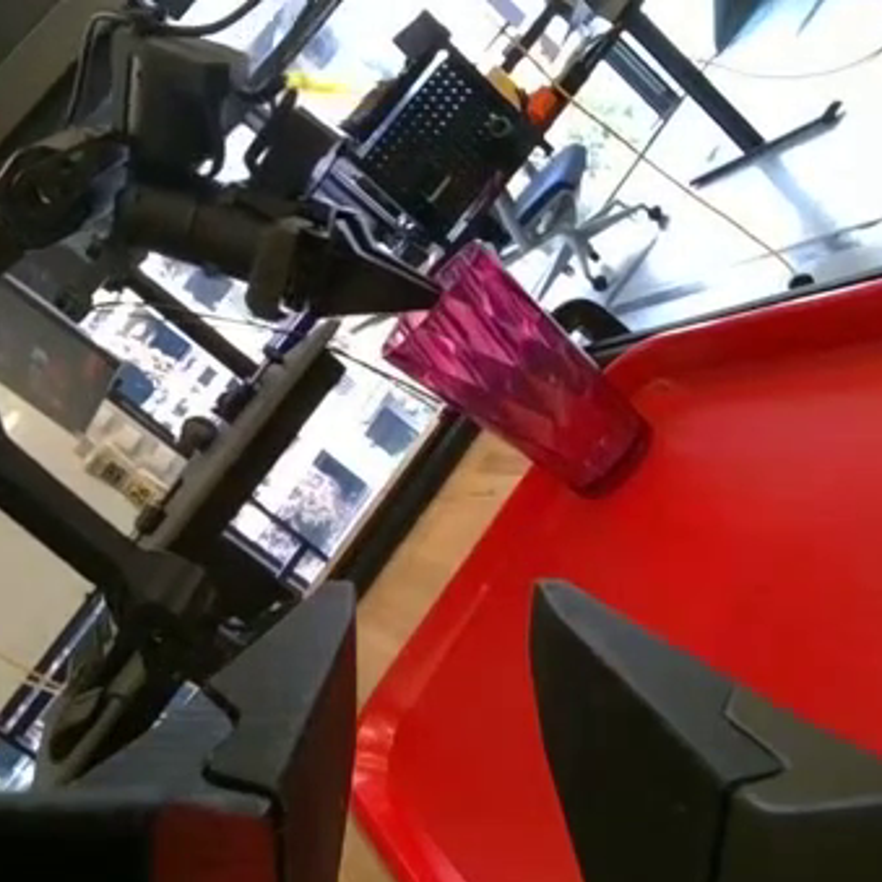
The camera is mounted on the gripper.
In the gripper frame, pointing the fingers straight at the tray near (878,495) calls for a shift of 0.19 m right and 0.07 m down.
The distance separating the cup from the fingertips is 0.39 m.
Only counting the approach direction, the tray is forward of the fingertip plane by 0.22 m.
